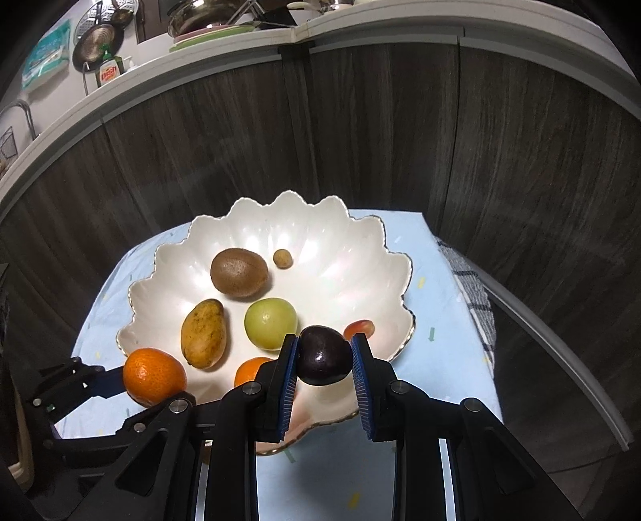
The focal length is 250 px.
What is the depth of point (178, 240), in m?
0.373
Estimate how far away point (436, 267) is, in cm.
26.4
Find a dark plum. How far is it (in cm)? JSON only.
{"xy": [322, 354], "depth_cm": 10.2}
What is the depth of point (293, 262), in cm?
29.4
